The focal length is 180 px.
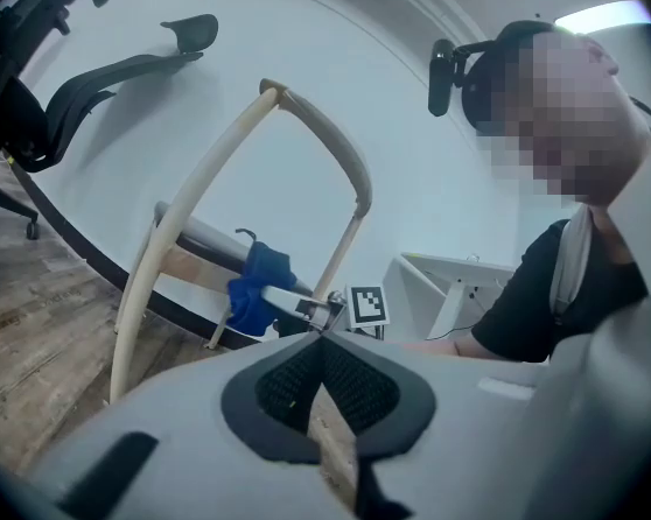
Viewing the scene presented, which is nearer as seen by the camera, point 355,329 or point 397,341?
point 355,329

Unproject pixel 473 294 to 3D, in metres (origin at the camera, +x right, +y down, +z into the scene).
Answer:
(0.693, 0.170, 0.699)

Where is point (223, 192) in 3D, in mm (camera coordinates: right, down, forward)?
(-387, -253, 580)

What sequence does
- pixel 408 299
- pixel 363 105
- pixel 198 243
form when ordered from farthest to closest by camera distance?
pixel 408 299, pixel 363 105, pixel 198 243

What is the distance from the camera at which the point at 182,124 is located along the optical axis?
46.5cm

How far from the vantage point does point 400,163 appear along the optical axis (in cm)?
89.5

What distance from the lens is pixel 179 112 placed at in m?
0.45

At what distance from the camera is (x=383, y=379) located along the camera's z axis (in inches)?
2.59

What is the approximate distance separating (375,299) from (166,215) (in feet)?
0.98

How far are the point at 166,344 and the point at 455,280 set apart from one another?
1.14m

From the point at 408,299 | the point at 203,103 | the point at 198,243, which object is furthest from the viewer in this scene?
the point at 408,299

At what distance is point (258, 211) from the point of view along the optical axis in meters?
0.64

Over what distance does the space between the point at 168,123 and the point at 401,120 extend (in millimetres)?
1248

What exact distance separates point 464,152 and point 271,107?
1.81 m

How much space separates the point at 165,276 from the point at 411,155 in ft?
4.57

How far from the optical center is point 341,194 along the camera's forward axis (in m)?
0.77

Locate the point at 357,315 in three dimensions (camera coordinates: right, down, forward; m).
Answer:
(0.045, 0.078, 0.243)

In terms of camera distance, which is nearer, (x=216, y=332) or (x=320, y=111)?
(x=320, y=111)

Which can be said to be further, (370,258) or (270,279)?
(370,258)

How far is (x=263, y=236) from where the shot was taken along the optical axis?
66.1cm

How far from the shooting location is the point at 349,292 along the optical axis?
0.828 feet

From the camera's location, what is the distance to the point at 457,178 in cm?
114.0

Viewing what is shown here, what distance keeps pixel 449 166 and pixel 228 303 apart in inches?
65.23
